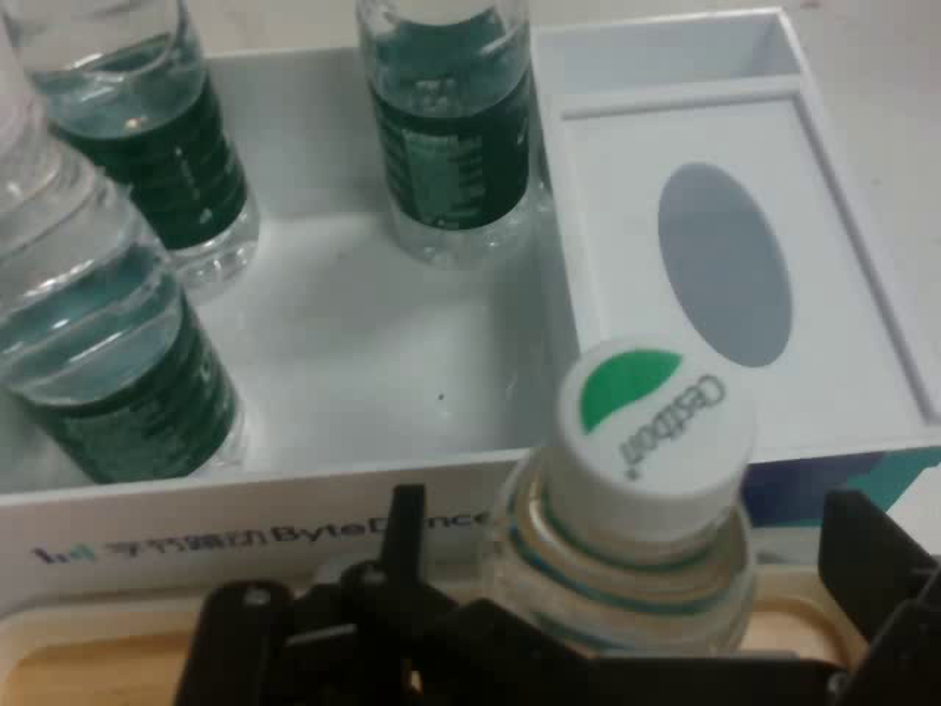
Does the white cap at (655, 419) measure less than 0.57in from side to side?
no

